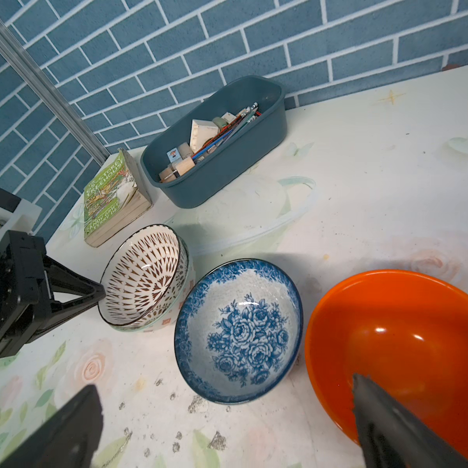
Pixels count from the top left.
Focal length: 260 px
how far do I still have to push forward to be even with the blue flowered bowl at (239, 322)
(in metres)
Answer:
Around 0.146 m forward.
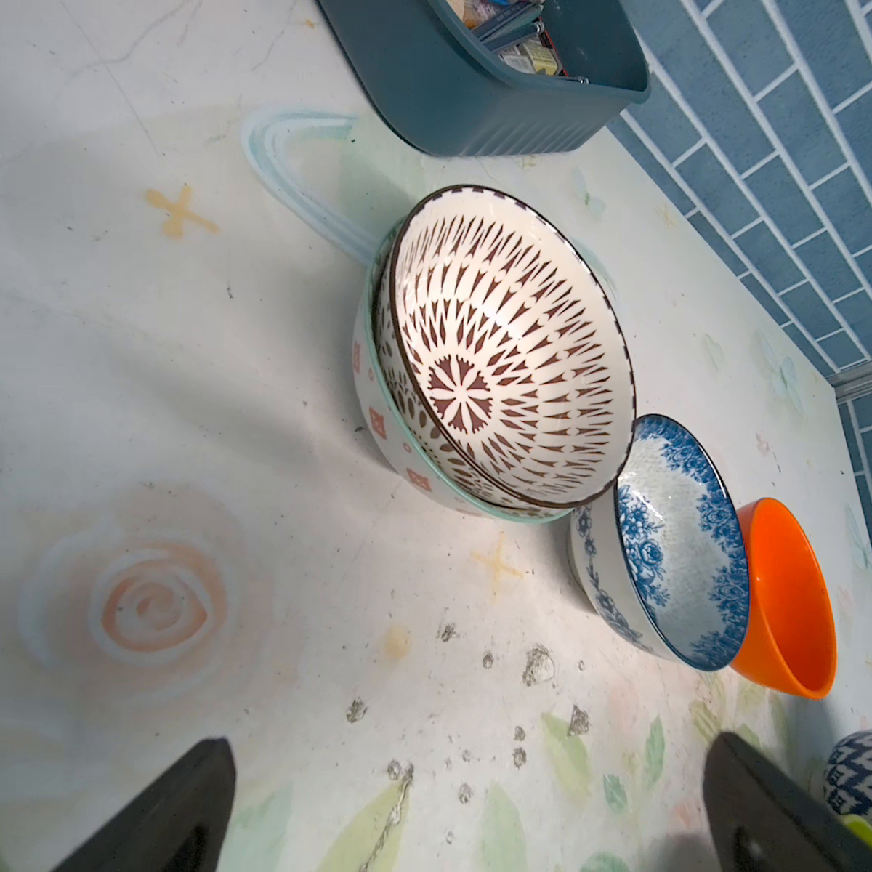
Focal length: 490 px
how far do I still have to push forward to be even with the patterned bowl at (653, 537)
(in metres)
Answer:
Around 0.173 m forward.
